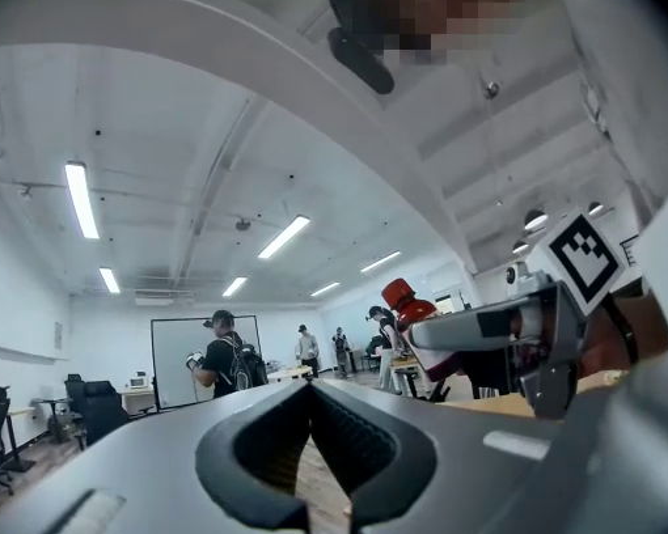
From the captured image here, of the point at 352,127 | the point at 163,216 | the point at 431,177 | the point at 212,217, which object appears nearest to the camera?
the point at 352,127

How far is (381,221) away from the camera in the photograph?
4.94 metres

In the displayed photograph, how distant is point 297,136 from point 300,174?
0.69 m

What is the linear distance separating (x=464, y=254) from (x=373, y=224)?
7.388 ft

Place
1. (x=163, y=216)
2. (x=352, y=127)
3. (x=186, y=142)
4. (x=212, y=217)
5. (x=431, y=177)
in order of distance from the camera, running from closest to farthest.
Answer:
1. (x=352, y=127)
2. (x=186, y=142)
3. (x=163, y=216)
4. (x=212, y=217)
5. (x=431, y=177)

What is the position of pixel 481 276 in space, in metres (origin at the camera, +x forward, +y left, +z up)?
(6.615, -5.511, -0.260)

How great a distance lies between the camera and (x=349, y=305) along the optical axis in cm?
623.2

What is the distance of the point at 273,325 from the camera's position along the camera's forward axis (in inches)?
231.77

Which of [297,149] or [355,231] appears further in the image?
[355,231]

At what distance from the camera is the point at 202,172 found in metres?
2.18

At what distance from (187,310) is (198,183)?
3.87m

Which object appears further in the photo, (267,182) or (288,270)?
(288,270)

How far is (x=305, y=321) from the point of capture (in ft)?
21.75

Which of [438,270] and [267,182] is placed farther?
[438,270]

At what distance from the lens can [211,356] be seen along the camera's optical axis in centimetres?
124.4

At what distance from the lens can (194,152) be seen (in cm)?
189.9

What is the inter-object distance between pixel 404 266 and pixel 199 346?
18.243 ft

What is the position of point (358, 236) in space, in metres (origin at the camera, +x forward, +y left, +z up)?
(5.325, -0.653, 0.831)

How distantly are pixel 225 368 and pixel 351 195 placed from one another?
353.3 centimetres

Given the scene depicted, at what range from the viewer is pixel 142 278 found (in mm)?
3603

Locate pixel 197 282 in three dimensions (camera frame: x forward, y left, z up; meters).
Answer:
(4.779, 3.826, -0.362)

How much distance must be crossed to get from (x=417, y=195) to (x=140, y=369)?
6.22m

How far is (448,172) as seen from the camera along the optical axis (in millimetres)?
3677
